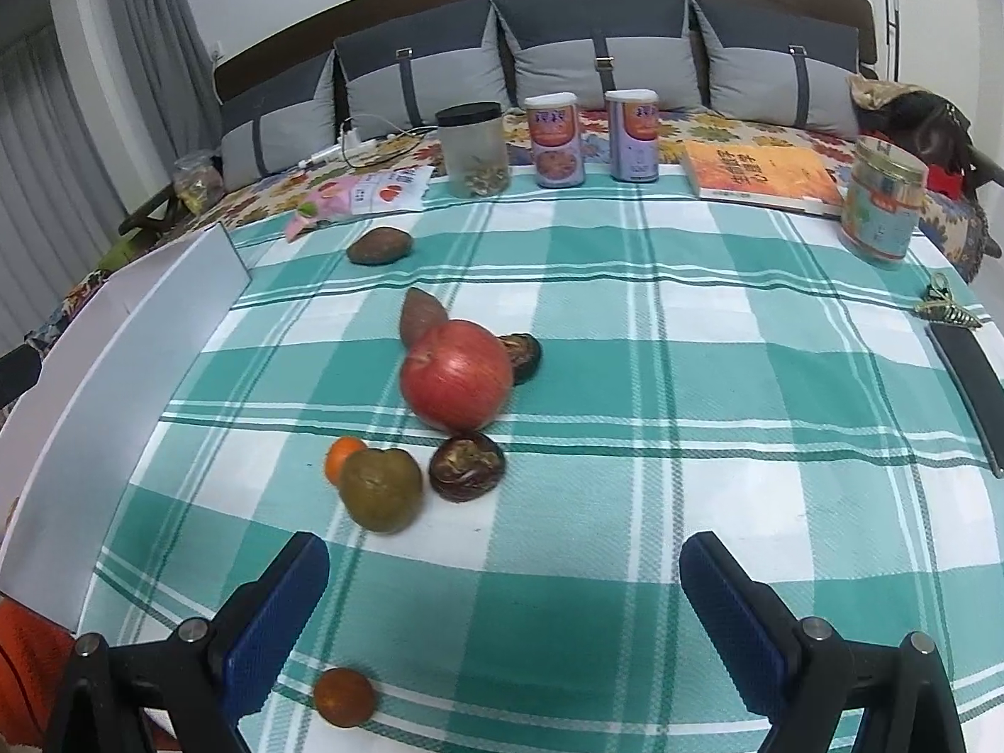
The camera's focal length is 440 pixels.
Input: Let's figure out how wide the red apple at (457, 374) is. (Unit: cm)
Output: 6.5 cm
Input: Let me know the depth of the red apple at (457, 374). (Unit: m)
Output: 0.236 m
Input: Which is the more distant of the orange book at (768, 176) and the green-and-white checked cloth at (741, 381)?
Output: the orange book
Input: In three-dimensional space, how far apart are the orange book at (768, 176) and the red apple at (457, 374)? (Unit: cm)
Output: 48.5 cm
